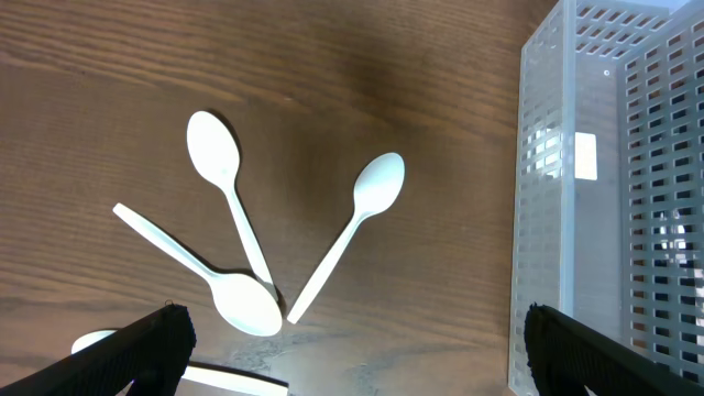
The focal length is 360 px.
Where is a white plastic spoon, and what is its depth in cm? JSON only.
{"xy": [380, 180], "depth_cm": 31.3}
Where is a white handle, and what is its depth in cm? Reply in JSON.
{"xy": [323, 270], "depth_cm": 30.0}
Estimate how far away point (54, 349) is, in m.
0.27
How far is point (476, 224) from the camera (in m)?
0.32
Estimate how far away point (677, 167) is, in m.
0.29
